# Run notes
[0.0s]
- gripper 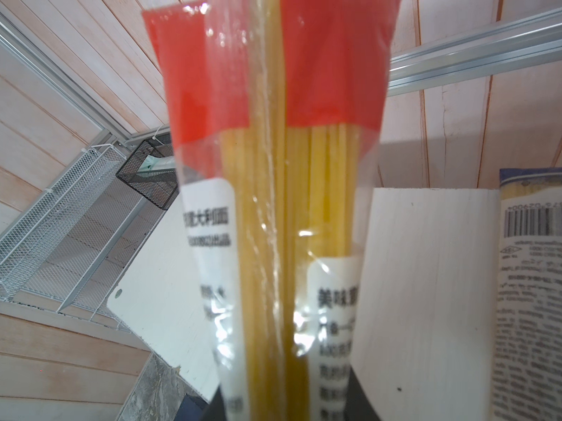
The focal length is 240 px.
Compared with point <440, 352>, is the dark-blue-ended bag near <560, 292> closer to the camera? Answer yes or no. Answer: Yes
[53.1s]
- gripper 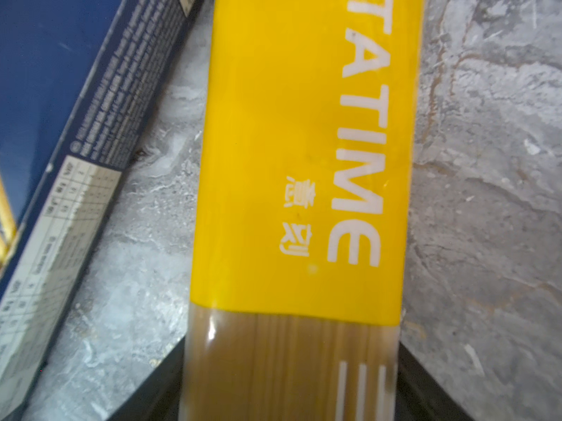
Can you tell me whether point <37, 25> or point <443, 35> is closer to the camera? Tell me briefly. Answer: Point <37, 25> is nearer the lens.
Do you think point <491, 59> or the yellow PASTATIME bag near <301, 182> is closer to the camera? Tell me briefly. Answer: Pretty sure it's the yellow PASTATIME bag near <301, 182>.
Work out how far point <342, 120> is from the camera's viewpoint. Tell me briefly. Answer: Somewhere near 6.9 centimetres.
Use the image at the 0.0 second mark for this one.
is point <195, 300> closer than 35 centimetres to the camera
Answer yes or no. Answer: Yes
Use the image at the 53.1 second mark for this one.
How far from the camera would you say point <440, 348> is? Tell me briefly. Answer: 9.7 centimetres, roughly.
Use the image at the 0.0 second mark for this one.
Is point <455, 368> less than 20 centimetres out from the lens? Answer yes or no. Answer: Yes
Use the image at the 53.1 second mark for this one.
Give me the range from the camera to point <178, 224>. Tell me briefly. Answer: Around 10.7 centimetres.
